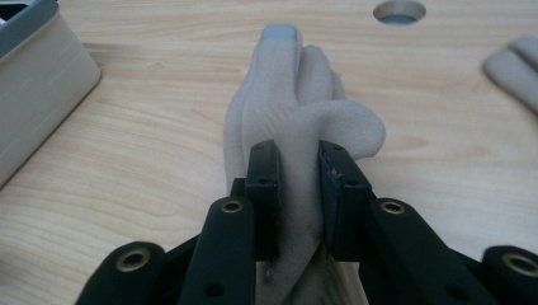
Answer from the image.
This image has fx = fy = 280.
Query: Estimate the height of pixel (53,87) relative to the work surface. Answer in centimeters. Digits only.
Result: 3.2
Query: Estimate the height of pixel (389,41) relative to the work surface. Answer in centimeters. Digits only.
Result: 0.0
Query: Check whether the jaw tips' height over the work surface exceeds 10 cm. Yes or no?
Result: no
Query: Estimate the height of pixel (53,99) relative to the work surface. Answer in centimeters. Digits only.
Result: 2.4
